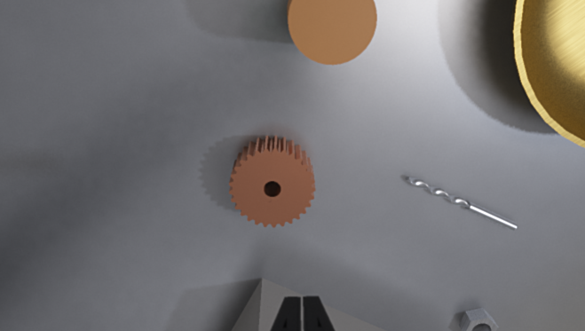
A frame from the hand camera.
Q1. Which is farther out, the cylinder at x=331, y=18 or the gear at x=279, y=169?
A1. My answer is the gear.

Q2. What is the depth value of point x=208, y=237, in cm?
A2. 29.1 centimeters, roughly.

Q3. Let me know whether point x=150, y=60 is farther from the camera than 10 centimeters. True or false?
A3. True

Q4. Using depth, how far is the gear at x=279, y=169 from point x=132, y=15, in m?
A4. Roughly 0.107 meters in a straight line.

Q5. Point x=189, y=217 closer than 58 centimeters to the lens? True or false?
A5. True

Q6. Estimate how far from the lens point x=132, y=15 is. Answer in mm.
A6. Its depth is about 245 millimeters.

